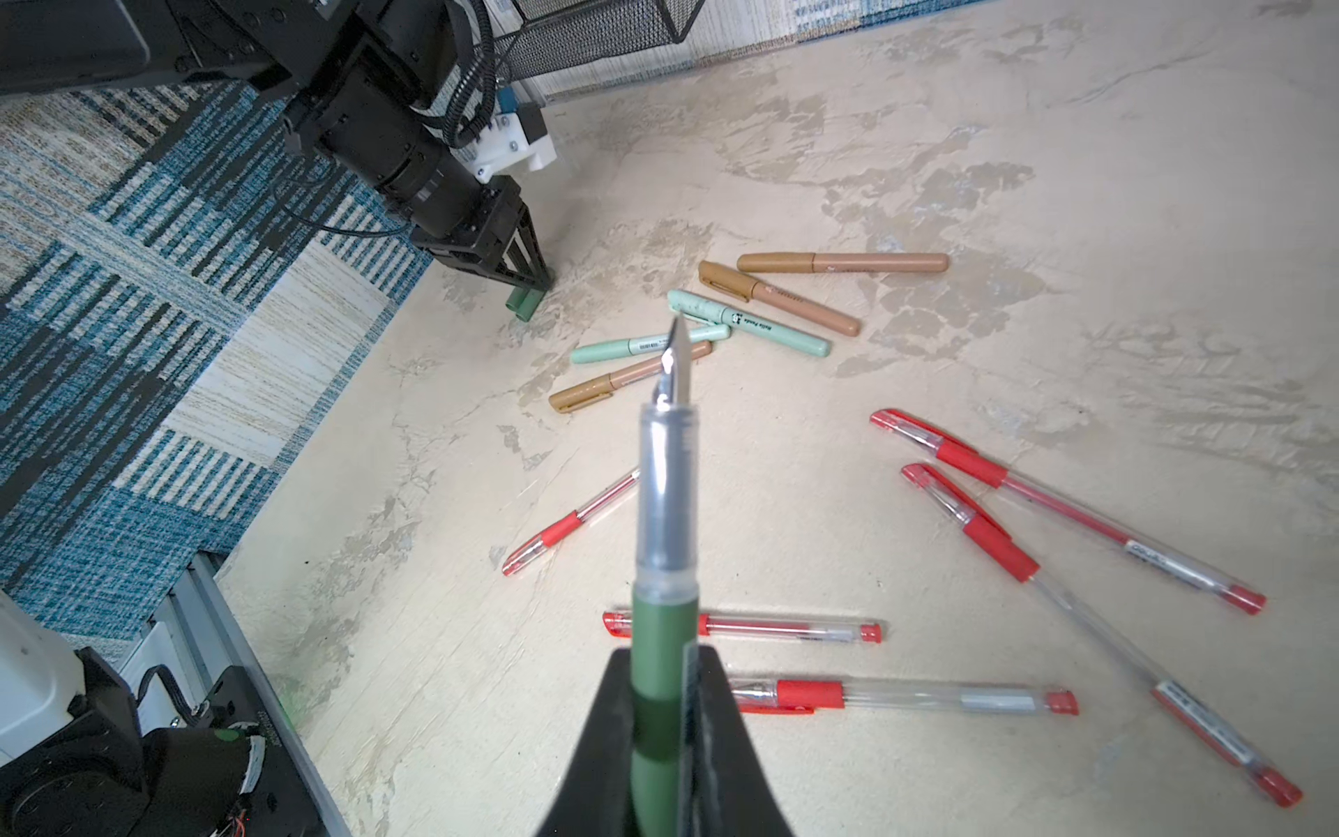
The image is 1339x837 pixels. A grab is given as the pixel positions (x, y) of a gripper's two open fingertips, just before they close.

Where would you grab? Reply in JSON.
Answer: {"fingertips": [[724, 695], [872, 697]]}

